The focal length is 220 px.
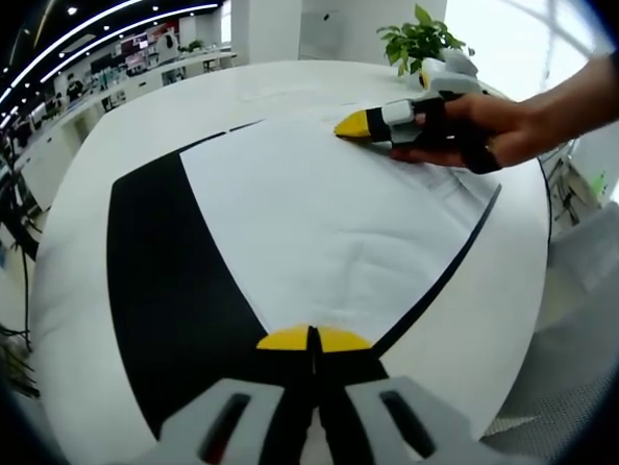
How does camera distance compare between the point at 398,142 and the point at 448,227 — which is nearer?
the point at 448,227

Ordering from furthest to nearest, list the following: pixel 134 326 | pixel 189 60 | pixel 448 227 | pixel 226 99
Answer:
pixel 189 60
pixel 226 99
pixel 448 227
pixel 134 326

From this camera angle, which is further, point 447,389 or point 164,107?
point 164,107

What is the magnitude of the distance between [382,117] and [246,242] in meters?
0.178

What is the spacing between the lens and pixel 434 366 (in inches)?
4.26

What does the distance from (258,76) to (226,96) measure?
238mm

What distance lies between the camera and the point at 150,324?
0.372ft

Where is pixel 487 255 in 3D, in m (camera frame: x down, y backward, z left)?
(0.025, -0.166, -0.177)

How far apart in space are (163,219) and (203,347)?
12.5 centimetres

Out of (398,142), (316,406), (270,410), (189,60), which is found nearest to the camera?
(270,410)

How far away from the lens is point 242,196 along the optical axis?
19.1 centimetres

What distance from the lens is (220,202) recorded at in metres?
0.186

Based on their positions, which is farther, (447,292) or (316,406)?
(447,292)

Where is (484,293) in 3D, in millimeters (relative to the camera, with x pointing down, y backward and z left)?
(54, -141, -151)

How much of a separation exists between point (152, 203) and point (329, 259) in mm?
186

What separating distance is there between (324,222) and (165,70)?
239.2 centimetres

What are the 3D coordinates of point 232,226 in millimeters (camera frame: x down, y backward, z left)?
(-4, -170, 62)

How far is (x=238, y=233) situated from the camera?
166 mm

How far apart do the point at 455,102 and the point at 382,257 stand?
167 mm

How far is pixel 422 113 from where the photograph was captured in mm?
172

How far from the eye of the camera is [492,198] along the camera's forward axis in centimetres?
22.9

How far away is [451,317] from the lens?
130mm

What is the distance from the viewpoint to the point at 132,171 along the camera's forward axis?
0.728 feet
